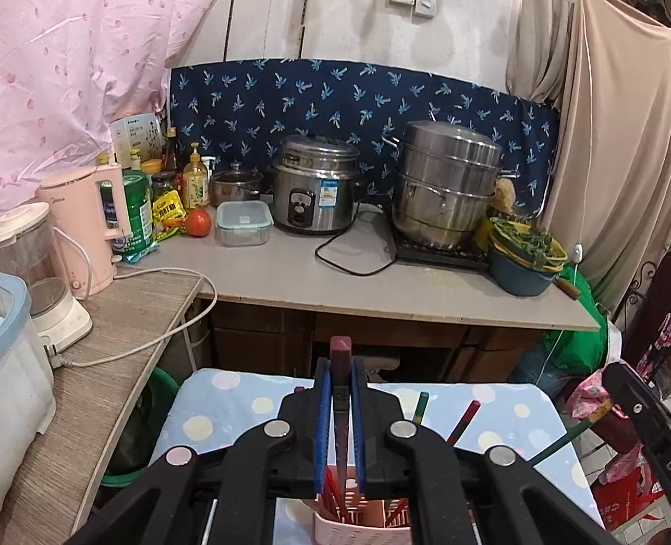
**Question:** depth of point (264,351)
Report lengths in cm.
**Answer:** 87.7 centimeters

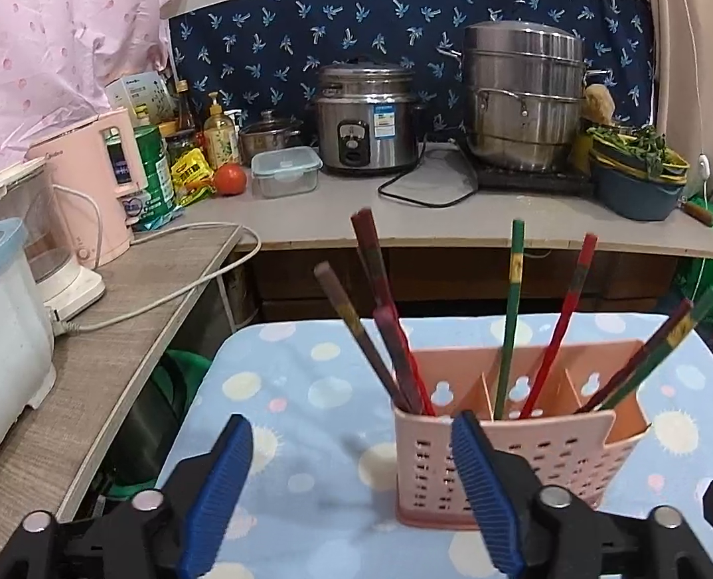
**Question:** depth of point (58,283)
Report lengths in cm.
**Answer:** 47.3 centimeters

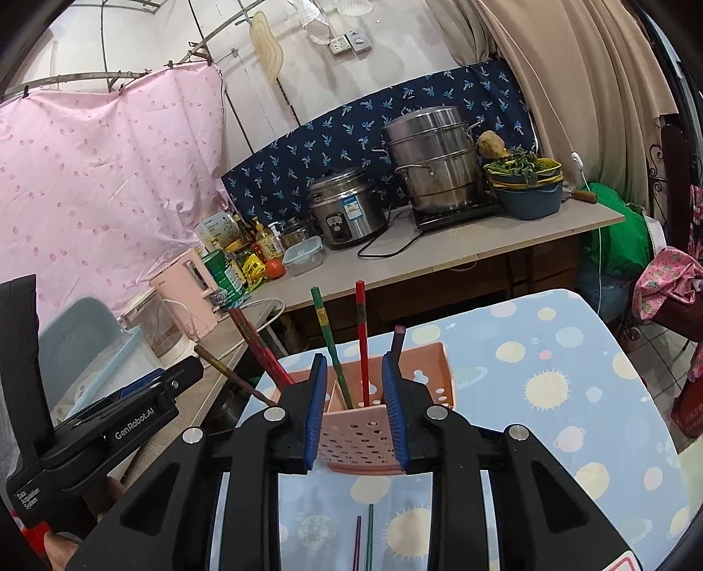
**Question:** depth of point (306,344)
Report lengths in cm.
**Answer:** 97.8 centimeters

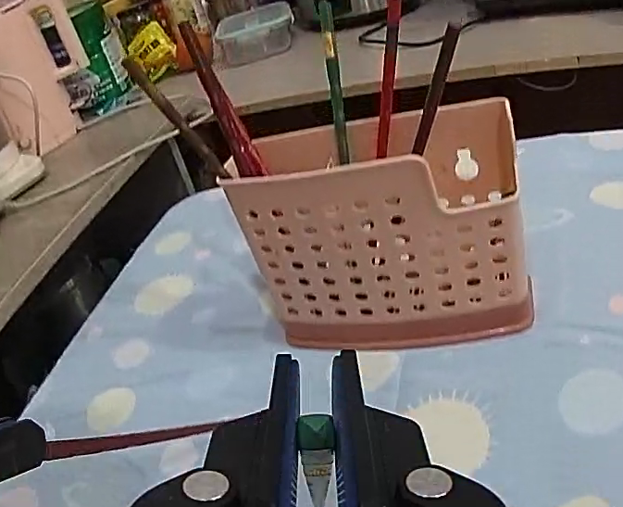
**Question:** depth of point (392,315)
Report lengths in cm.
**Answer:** 38.9 centimeters

